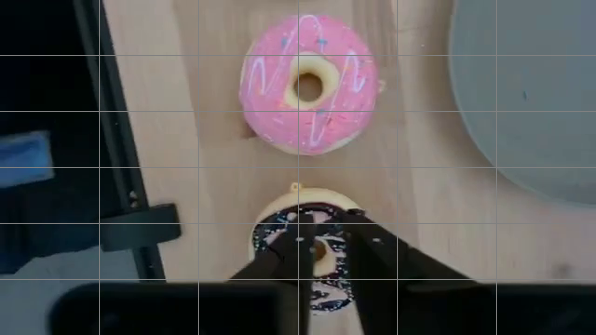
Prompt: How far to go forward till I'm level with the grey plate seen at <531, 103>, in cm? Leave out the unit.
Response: 10.1

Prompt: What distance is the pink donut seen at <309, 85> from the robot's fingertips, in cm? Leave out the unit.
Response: 10.7

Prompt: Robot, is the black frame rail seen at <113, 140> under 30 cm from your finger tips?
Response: yes

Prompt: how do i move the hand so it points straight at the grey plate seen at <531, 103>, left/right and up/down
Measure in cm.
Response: 14.0 right, 2.8 up

